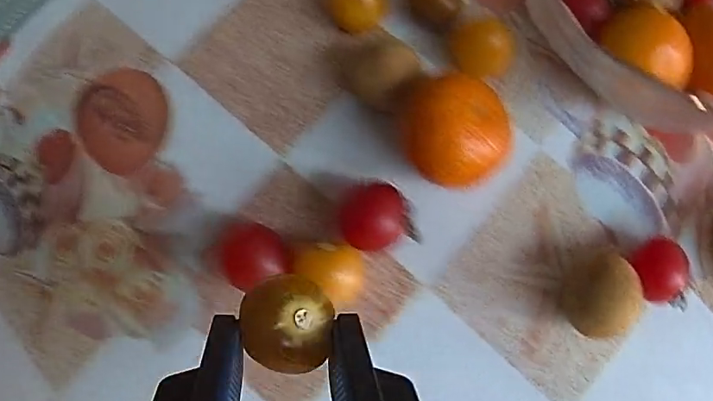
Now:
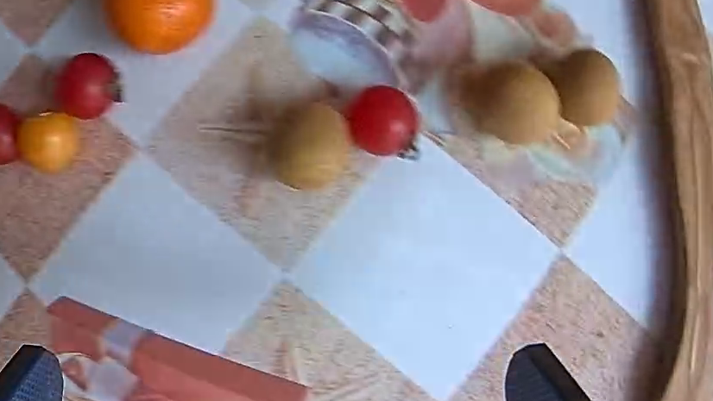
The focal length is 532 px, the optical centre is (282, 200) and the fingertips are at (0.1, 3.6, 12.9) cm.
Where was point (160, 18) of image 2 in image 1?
[467, 154]
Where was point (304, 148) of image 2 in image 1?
[608, 303]
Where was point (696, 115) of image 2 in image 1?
out of view
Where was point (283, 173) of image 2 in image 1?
[584, 324]
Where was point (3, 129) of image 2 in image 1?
[269, 256]
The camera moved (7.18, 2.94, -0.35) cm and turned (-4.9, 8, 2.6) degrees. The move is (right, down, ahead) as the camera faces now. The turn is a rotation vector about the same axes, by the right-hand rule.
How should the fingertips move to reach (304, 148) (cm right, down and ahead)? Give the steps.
Same point in image 1: (608, 303)
Lens distortion: too large to triangulate
Depth by eye ≈ 14.9 cm
Right of the camera = (x - centre x) × depth / focal length = (304 - 282) × 14.9 / 532 = 0.6 cm
Down from the camera = (y - centre y) × depth / focal length = (148 - 200) × 14.9 / 532 = -1.5 cm
From the fingertips = (right, down, depth) - fingertips = (0.6, -1.5, 14.9) - (0.1, 3.6, 12.9) = (0.5, -5.1, 2.0) cm
Is that point where the fingertips would close? no
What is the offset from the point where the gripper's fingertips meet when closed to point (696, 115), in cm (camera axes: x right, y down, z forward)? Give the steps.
Same point in image 1: out of view, so can't triangulate
Depth by eye ≈ 14.8 cm
Right of the camera ≈ 15.0 cm
Down from the camera ≈ -3.1 cm
From the fingertips = (right, down, depth) - fingertips = (15.0, -3.1, 14.8) - (0.1, 3.6, 12.9) = (14.9, -6.7, 1.9) cm
Is that point where the fingertips would close? no
